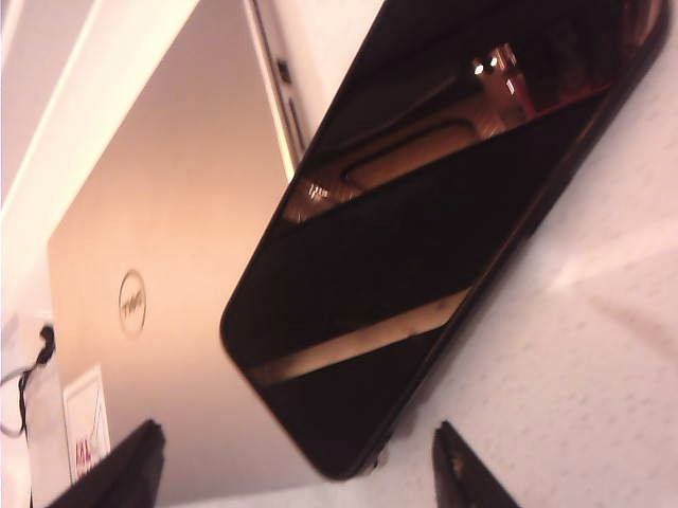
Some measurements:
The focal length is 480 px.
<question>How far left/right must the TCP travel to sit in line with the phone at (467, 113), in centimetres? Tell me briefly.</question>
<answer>Something like 4.3 cm to the right.</answer>
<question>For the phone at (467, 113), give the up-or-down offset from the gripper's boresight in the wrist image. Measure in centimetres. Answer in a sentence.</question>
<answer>You need 4.2 cm up.</answer>
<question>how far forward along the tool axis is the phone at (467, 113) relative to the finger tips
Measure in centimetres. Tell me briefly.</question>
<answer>Something like 8.1 cm.</answer>
